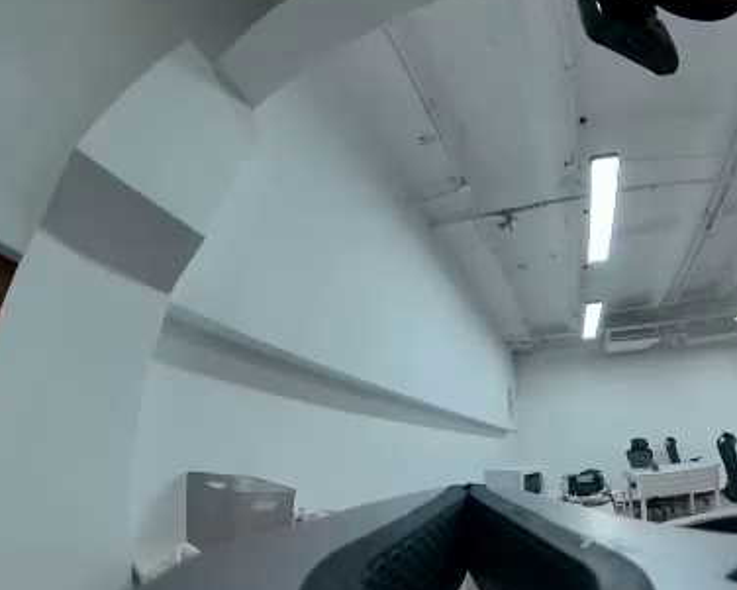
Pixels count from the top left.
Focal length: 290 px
Prompt: Depth of the basket at (240,506) from the viewer?
Response: about 0.7 m

Prompt: The spot at pixel (557,196) closer than 5 m to the lens? Return a boolean.
Response: true

Prompt: From the camera's point of view, is the spot at pixel (577,420) or the spot at pixel (700,261) farther away?
Response: the spot at pixel (577,420)

Prompt: Quick one: depth of the spot at pixel (555,369)?
Response: about 4.3 m

Prompt: Can you measure the basket at (240,506) to the spot at pixel (557,196)?
Response: about 2.9 m

Prompt: How far away does the spot at pixel (232,249) sit from the point where this was shot?
Response: about 1.1 m

Prompt: What is the depth value of the spot at pixel (296,440)?
Response: about 1.3 m

